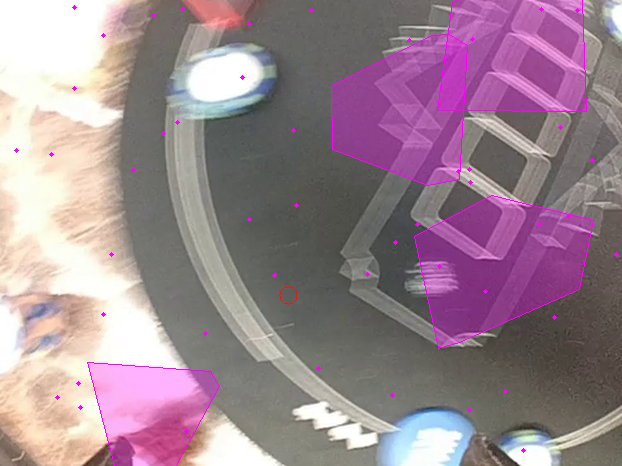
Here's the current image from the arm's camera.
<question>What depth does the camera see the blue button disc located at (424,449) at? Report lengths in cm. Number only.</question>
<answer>21.3</answer>
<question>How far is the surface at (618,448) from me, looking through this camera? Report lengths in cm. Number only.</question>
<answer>21.2</answer>
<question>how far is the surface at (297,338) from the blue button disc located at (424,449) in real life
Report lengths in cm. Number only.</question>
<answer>9.3</answer>
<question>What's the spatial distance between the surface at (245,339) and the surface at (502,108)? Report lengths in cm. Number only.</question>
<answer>19.5</answer>
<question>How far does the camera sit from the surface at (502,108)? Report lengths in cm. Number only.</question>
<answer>23.6</answer>
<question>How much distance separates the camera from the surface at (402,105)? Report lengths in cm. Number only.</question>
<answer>23.8</answer>
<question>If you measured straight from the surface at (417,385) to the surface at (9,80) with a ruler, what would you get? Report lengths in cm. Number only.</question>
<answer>33.1</answer>
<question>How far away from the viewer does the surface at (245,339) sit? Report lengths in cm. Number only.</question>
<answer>22.7</answer>
